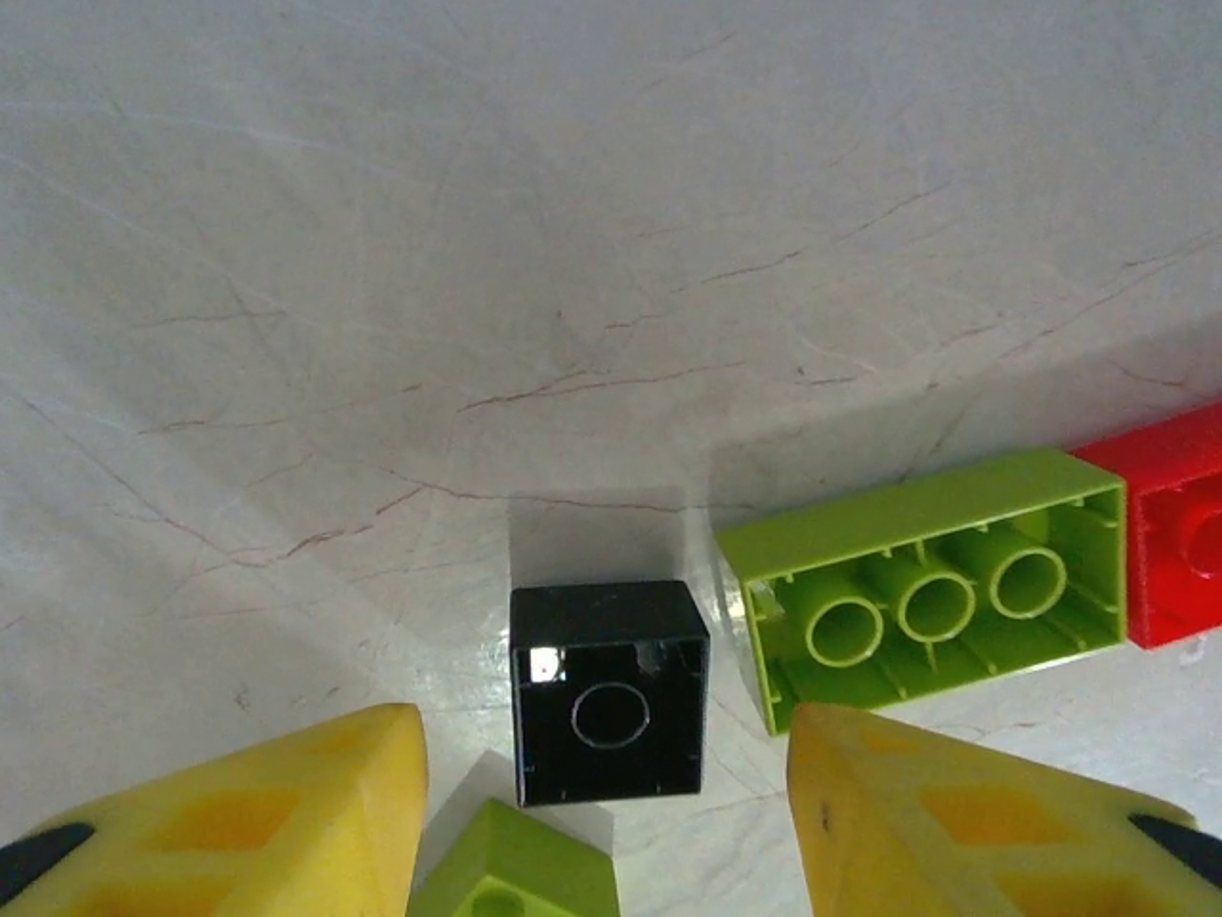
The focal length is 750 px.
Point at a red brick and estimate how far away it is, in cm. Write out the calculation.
Location: (1175, 554)
Endpoints: (1148, 427), (1208, 628)
Span in the image = √((1208 - 1148)² + (628 - 427)²) = 210 px
Physical span ≈ 3.6 cm
Depth = focal length · physical span / span in the image = 750 · 3.6 / 210 = 12.9 cm
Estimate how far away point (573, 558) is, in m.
0.137
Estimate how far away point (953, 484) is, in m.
0.131
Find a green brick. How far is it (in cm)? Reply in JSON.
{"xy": [934, 612], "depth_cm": 12.7}
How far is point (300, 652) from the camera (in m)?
0.138
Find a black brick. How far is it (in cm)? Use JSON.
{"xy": [611, 694], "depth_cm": 12.2}
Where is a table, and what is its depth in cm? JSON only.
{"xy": [575, 287], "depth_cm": 12.3}
